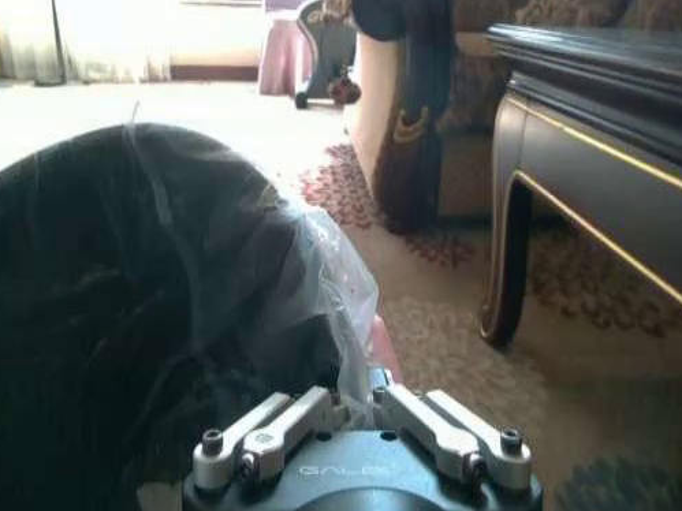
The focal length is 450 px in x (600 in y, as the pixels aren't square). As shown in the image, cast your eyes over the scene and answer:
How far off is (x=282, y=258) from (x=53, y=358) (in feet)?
0.388

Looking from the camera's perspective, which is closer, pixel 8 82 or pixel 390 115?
pixel 390 115

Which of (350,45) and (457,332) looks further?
(350,45)

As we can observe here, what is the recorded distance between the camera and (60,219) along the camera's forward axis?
8.14 inches

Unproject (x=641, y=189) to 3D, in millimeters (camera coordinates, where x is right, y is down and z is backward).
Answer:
(396, -66, -599)

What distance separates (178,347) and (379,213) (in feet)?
4.535

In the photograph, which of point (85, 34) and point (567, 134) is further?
point (85, 34)

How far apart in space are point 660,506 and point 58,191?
862 millimetres

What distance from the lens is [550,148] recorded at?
0.796 metres

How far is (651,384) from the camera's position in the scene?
93.9 cm

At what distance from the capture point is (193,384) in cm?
22.8

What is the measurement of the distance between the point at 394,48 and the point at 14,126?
6.988 feet

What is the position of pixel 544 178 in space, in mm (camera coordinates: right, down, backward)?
(367, -105, -814)

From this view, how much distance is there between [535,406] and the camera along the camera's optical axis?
0.873 m

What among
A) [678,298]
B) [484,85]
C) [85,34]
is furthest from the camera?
[85,34]

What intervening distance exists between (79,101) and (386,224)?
2.406m

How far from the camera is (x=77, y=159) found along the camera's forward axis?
8.10 inches

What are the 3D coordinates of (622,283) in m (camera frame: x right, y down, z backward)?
(0.777, 0.057, -1.259)

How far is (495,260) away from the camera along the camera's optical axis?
967mm

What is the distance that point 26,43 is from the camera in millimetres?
3353

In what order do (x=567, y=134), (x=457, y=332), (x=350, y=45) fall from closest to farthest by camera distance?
(x=567, y=134), (x=457, y=332), (x=350, y=45)

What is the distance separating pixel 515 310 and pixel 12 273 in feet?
3.075

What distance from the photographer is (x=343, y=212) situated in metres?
1.569
